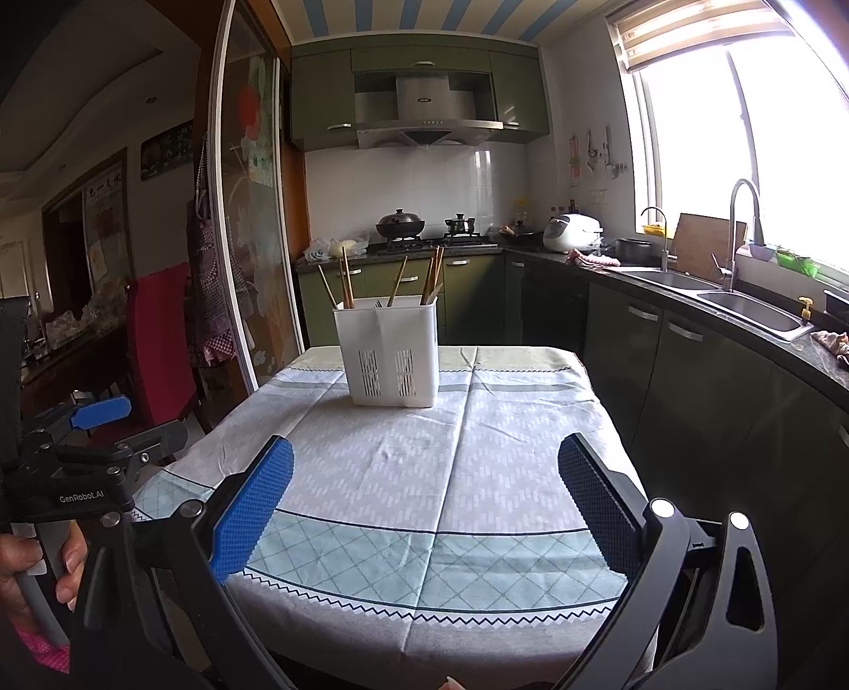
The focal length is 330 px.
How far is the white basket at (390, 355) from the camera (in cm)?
48.3
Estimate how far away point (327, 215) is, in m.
2.194
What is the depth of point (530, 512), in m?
0.287
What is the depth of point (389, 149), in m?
2.080
